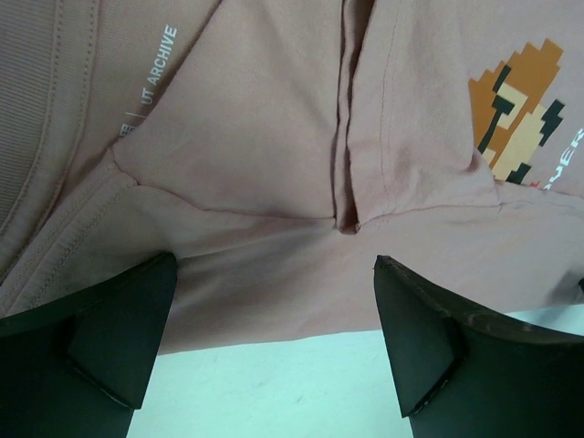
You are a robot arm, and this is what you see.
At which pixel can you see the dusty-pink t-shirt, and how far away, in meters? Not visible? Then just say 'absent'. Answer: 274,137, 0.15 m
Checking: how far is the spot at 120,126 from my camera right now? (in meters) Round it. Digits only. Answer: 0.12
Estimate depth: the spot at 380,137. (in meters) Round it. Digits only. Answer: 0.17
